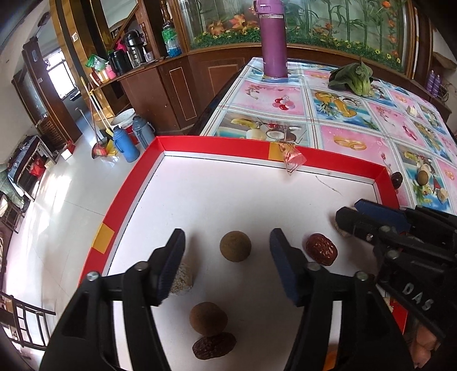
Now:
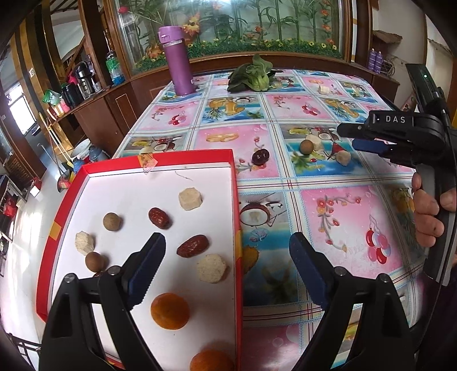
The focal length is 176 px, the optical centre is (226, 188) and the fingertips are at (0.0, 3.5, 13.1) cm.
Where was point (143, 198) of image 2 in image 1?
[277, 208]
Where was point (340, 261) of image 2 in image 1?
out of view
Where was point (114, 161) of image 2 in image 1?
[218, 141]
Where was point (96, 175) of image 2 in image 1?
[177, 154]
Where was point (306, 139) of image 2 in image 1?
[422, 169]
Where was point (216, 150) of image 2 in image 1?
[368, 163]
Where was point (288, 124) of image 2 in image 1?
[400, 145]
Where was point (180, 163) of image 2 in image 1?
[328, 168]
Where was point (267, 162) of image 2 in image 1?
[399, 187]
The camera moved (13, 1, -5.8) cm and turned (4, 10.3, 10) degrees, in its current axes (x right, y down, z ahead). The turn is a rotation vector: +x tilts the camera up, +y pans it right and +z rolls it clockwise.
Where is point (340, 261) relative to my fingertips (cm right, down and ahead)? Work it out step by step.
Match in image 1: out of view, so can't triangulate
Estimated depth ≈ 14.0 cm
Right of the camera ≈ 11.5 cm
Down from the camera ≈ 7.4 cm
From the fingertips = (right, down, depth) − fingertips = (11.5, 7.4, 14.0) − (0.0, 3.5, 13.1) = (11.5, 3.9, 0.9) cm
Between the fingers? no
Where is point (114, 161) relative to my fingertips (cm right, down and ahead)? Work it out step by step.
Match in image 1: (218, 141)
Lens distortion: too large to triangulate
Estimated depth ≈ 22.9 cm
Right of the camera ≈ -17.3 cm
Down from the camera ≈ -4.0 cm
From the fingertips = (right, down, depth) − fingertips = (-17.3, -4.0, 22.9) − (0.0, 3.5, 13.1) = (-17.3, -7.5, 9.8) cm
Between the fingers? no
